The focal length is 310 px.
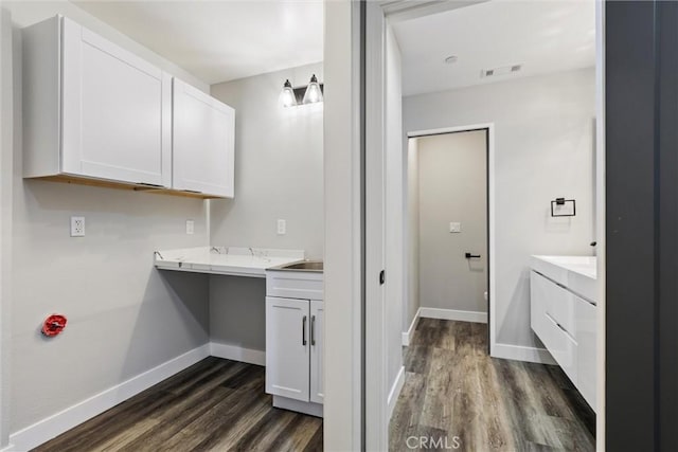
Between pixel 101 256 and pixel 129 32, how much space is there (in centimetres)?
151

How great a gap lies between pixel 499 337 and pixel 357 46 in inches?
105

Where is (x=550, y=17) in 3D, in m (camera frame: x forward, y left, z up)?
(1.95, -1.32, 1.30)

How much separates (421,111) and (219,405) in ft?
9.74

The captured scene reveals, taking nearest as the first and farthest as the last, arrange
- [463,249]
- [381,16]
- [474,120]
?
[381,16] < [474,120] < [463,249]

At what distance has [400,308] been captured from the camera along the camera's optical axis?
2428 mm

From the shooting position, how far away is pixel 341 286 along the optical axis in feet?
4.23

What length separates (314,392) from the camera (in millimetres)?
1885

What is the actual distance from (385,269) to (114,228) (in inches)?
72.0

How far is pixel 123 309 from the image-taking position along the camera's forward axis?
213cm

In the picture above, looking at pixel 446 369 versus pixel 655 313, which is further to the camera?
pixel 446 369

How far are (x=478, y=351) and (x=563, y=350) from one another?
1.05 m

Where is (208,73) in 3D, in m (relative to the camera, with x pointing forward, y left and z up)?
(2.67, 1.11, 1.30)

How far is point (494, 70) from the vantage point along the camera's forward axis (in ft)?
8.52

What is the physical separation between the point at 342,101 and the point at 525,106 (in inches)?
87.5

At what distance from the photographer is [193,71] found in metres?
2.64

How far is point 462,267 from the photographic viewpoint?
394cm

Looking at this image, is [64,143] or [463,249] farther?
[463,249]

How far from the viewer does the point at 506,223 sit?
2807 mm

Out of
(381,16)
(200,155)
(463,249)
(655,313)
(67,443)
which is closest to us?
(655,313)

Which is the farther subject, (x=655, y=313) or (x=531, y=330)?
(x=531, y=330)

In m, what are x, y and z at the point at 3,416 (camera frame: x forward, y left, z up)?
(1.53, 1.63, -0.93)

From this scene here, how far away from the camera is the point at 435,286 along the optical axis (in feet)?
13.3
